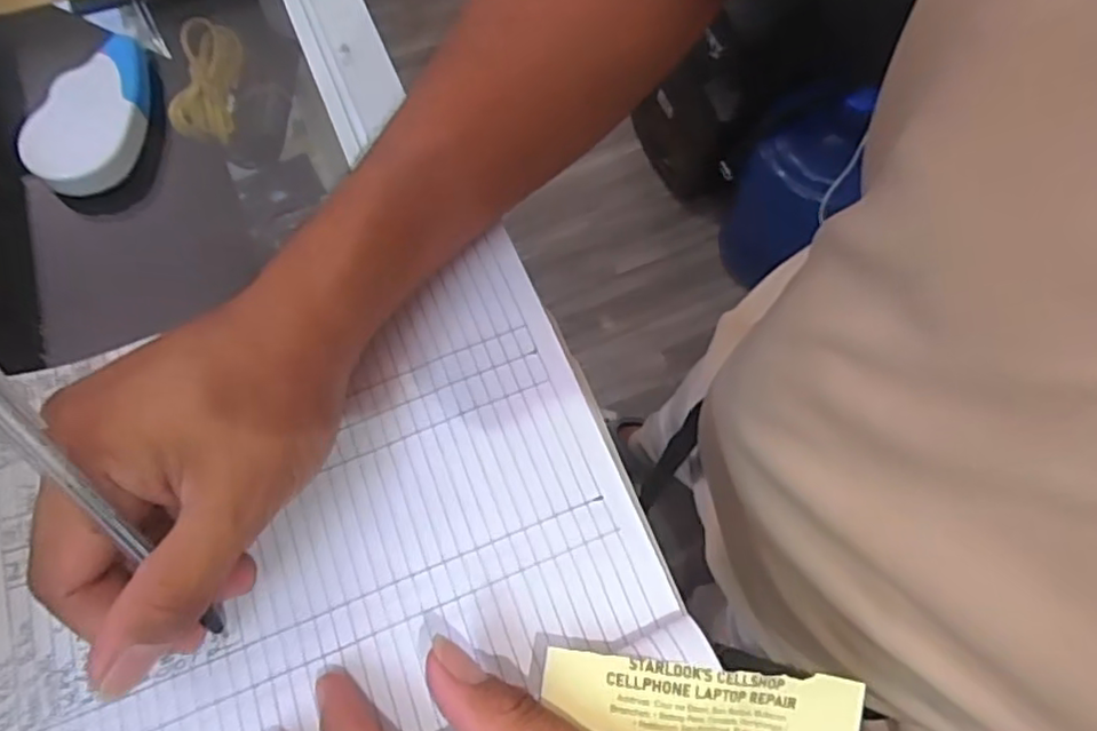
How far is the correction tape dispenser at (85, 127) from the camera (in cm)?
33.1
